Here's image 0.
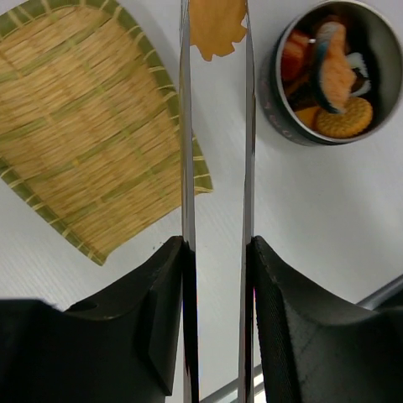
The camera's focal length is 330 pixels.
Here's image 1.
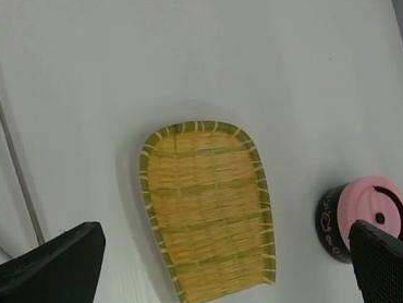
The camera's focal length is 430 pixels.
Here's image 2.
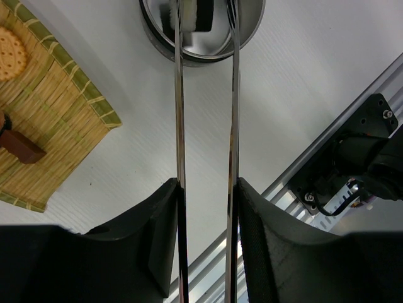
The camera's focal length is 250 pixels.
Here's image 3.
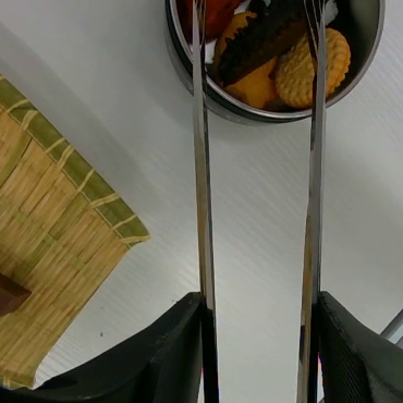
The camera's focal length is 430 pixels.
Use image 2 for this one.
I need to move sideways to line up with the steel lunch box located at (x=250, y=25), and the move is 4.4 centimeters to the right.
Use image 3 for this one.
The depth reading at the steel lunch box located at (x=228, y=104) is 23.0 centimeters.
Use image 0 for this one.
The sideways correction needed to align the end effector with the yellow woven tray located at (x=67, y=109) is 13.7 centimeters to the left.
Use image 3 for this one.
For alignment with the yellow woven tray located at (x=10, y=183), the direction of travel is left.
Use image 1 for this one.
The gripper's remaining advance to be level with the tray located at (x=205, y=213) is 22.0 centimeters.
